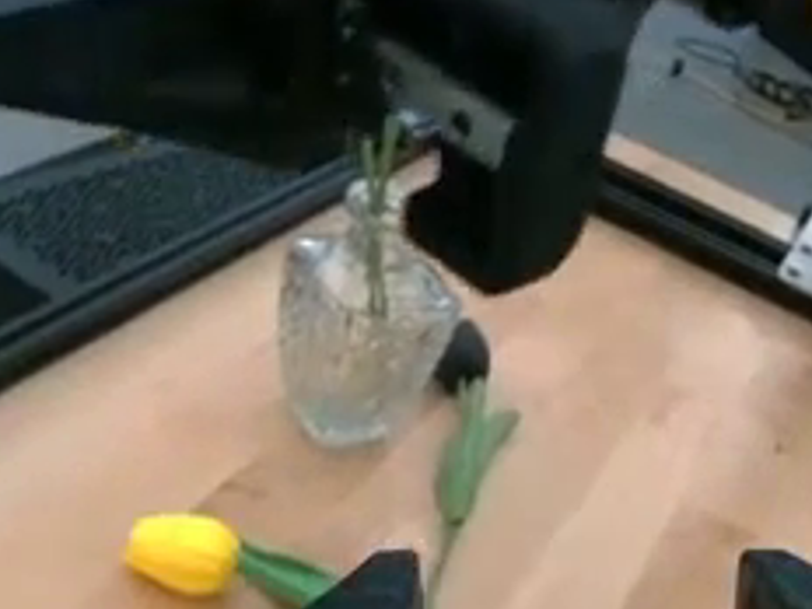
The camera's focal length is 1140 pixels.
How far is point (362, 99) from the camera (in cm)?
24.0
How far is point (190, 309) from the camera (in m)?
0.630
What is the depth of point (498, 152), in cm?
21.3
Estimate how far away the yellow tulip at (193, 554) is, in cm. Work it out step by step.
True size ≈ 4.4 cm
Edges: (132, 539), (237, 565)
Size in the image = √((237 - 132)² + (565 - 539)²) = 108 px
Depth = focal length × true size / size in the image = 1140 × 4.4 / 108 = 46.4 cm
